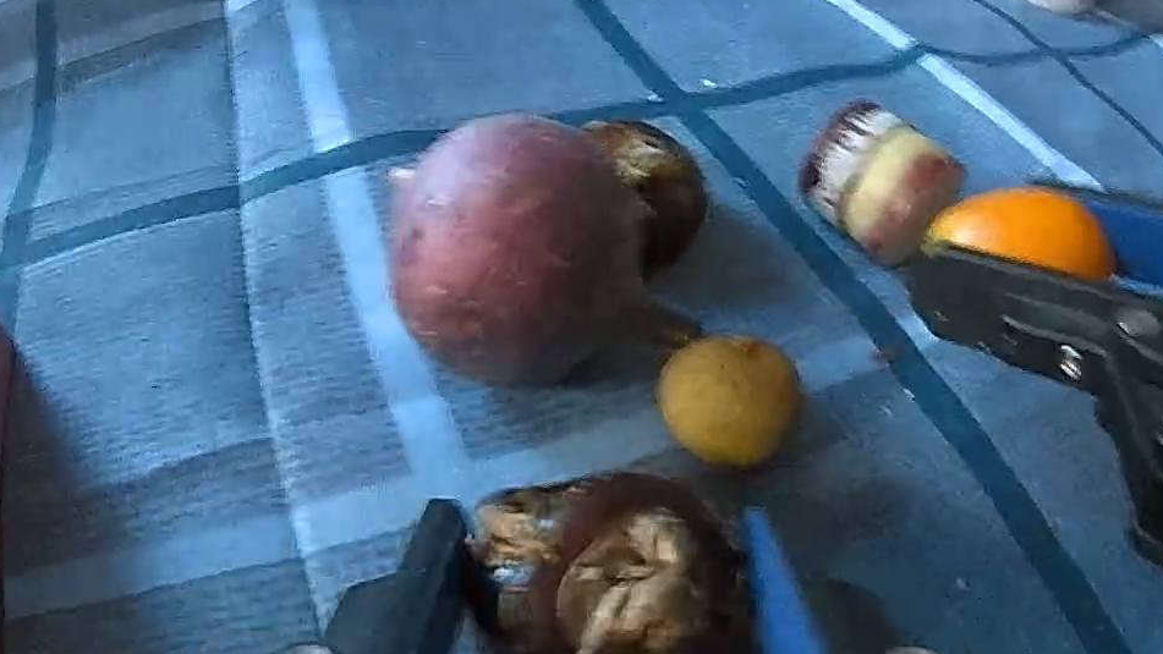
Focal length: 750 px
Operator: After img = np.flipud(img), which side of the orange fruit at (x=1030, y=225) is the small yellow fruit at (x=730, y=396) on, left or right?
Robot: left
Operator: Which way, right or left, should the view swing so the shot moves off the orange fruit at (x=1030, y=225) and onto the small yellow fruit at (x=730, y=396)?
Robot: left
